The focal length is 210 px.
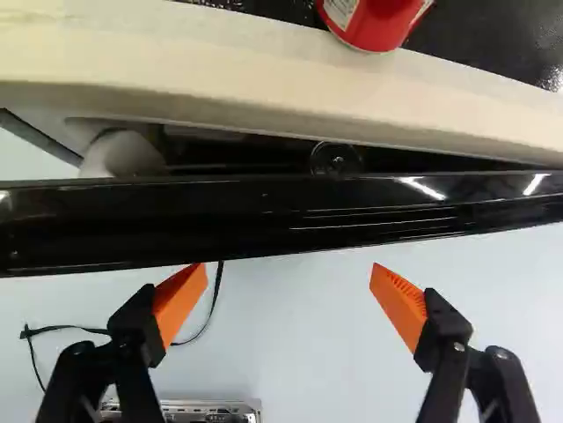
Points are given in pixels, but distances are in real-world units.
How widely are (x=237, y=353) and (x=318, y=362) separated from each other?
1.121 feet

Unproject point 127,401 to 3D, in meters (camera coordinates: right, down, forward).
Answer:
(-0.062, 0.069, 0.078)

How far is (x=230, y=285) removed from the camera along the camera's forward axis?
834 mm

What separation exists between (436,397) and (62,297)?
3.491 ft

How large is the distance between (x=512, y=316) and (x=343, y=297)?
995 mm

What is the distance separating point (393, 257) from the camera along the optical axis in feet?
3.361

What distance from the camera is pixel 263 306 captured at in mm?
858

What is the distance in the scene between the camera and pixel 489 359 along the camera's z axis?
99 mm

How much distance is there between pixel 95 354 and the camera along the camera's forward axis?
0.101 m

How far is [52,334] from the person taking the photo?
2.245ft

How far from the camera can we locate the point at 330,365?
0.886 m

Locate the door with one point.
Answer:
[264, 229]

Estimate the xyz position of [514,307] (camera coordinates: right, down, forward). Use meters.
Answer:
(1.232, 0.475, 1.112)

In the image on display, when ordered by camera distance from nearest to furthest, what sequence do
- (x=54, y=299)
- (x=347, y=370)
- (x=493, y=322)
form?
(x=54, y=299)
(x=347, y=370)
(x=493, y=322)

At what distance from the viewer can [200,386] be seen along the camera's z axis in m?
0.766

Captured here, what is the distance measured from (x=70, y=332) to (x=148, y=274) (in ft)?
0.984

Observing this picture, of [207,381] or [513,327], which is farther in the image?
[513,327]

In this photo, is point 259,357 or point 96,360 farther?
point 259,357
